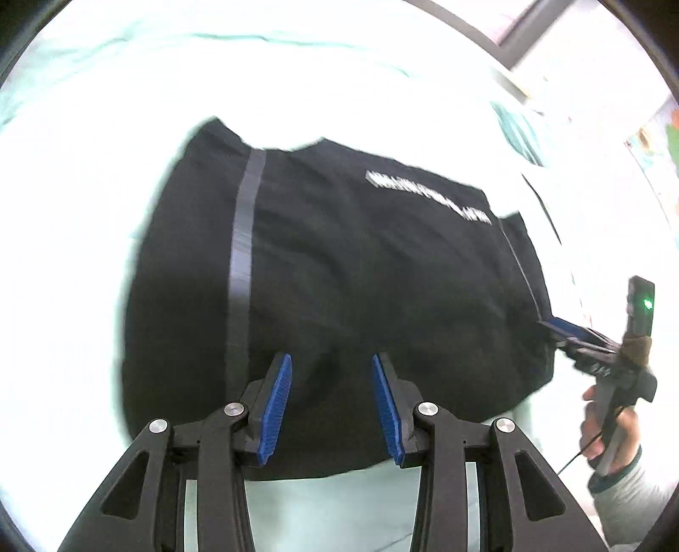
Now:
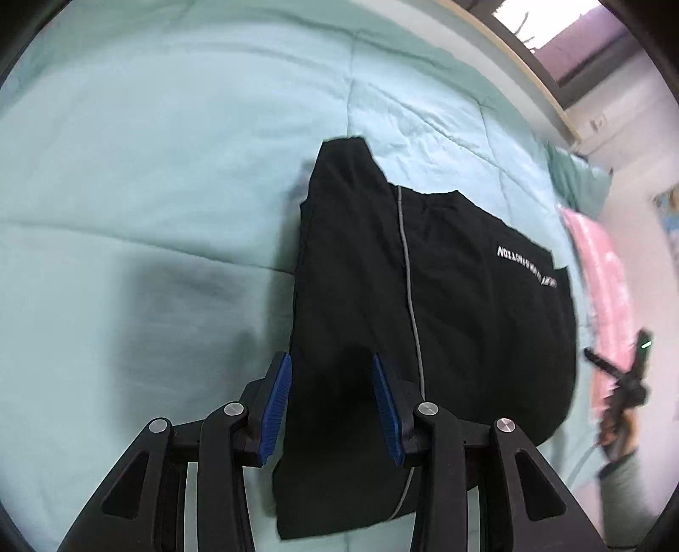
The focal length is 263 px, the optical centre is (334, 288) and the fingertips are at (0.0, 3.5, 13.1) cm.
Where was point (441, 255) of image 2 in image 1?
[287, 191]
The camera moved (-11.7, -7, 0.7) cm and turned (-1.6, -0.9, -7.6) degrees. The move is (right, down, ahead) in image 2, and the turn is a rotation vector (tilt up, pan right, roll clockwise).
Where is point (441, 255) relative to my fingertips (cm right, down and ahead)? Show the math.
In image 1: (287, 191)
Lens distortion: too large to triangulate
Estimated depth ~ 20.3 cm
Right of the camera ~ 8.8 cm
Down from the camera ~ -2.8 cm
From the fingertips = (right, down, depth) - fingertips = (8.8, -2.8, 20.3) - (0.0, 3.5, 13.1) = (8.8, -6.3, 7.2) cm
Between the fingers? no
